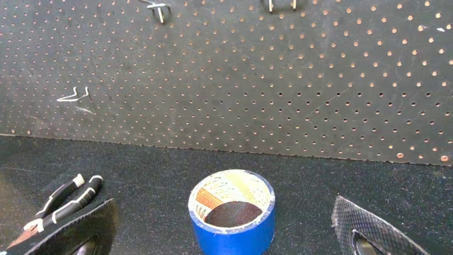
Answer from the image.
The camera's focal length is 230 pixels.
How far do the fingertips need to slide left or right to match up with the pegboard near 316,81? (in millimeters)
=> 111 millimeters right
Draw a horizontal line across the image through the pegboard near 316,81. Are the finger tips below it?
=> yes
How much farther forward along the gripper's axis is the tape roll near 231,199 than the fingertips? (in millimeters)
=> 133 millimeters
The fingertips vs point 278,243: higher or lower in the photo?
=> higher
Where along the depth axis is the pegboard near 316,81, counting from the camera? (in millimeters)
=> 324 millimeters
